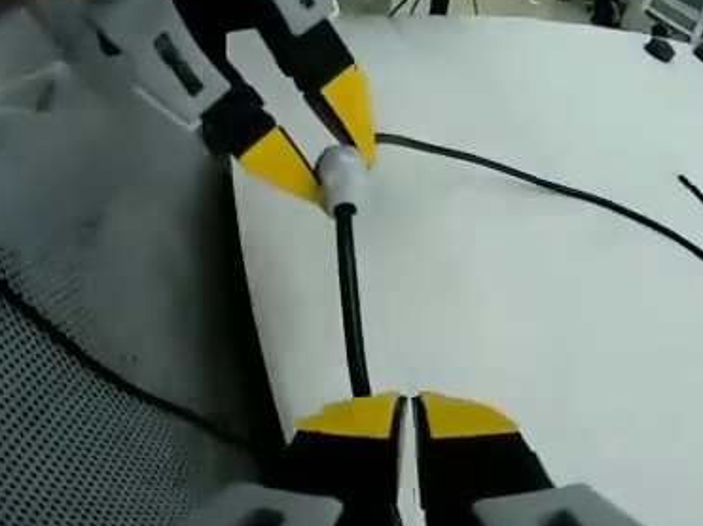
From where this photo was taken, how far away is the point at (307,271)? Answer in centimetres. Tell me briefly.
Looking through the camera, the point at (307,271) is about 26.6 centimetres away.

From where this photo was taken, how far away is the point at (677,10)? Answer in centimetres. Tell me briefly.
Looking through the camera, the point at (677,10) is about 157.9 centimetres away.

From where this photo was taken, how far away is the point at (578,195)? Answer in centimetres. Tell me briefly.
Looking through the camera, the point at (578,195) is about 30.9 centimetres away.

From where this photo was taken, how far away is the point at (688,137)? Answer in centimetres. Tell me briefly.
Looking through the camera, the point at (688,137) is about 38.4 centimetres away.

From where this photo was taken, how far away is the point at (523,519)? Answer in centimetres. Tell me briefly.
Looking through the camera, the point at (523,519) is about 5.1 centimetres away.

